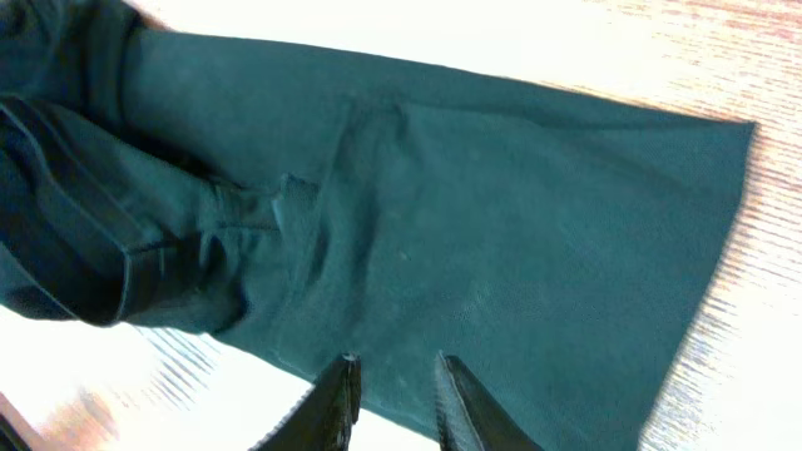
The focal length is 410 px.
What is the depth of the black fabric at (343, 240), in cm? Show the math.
Real span: about 16.8 cm
Opposite edges: (319, 370), (379, 58)
Apparent span = sqrt((379 - 319)^2 + (370 - 58)^2) = 318 px
Depth = focal length * real span / apparent span = 410 * 16.8 / 318 = 21.7 cm
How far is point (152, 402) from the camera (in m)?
0.29
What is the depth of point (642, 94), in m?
0.16
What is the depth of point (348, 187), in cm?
21.1
